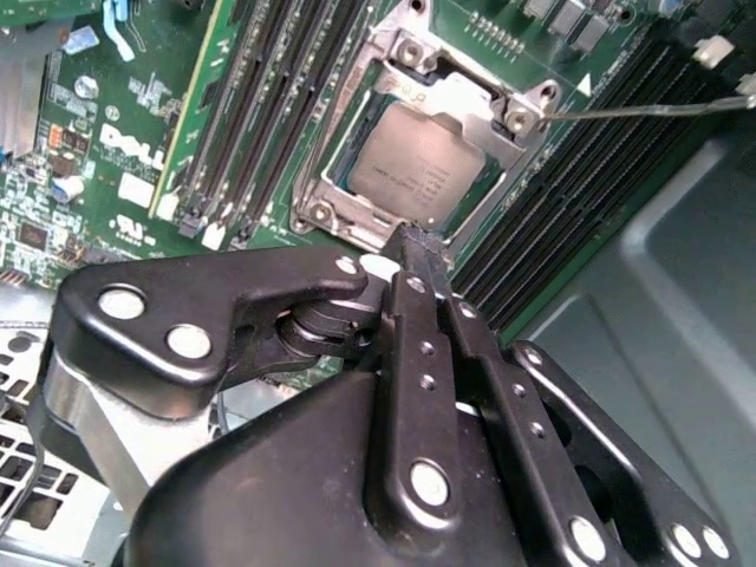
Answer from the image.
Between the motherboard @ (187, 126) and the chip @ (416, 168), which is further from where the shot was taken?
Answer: the chip
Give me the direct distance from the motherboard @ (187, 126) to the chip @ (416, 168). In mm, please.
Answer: approximately 82 mm
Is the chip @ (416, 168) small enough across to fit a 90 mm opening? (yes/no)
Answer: yes
